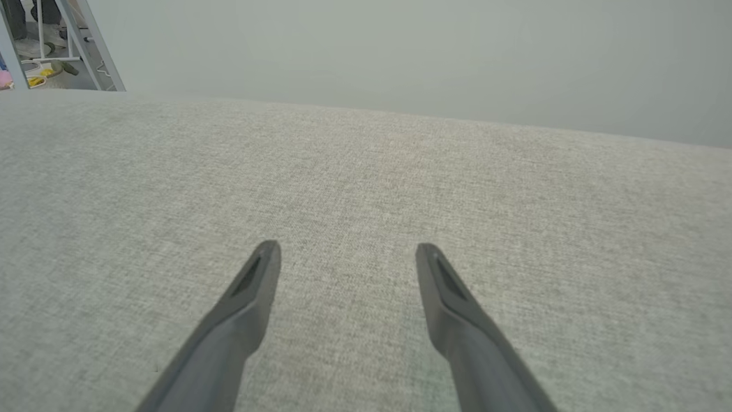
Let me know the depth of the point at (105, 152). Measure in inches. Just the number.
7.6
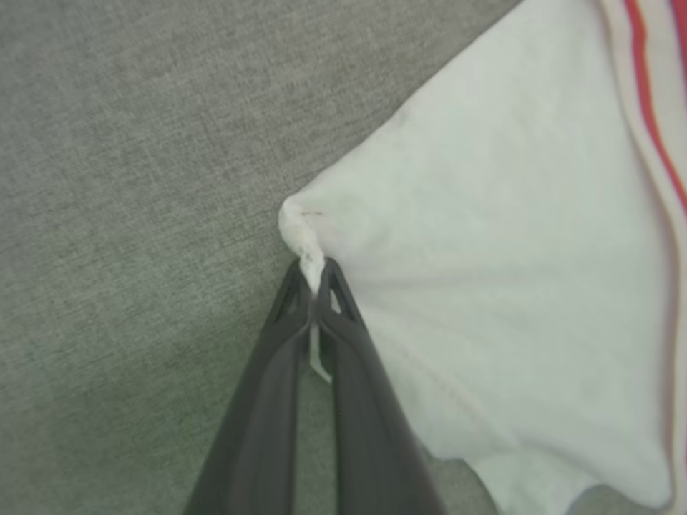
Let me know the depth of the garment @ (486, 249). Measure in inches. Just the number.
3.8
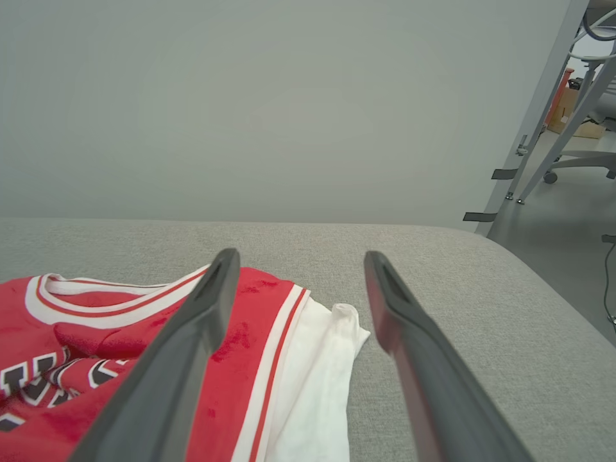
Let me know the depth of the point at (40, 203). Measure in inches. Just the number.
21.8
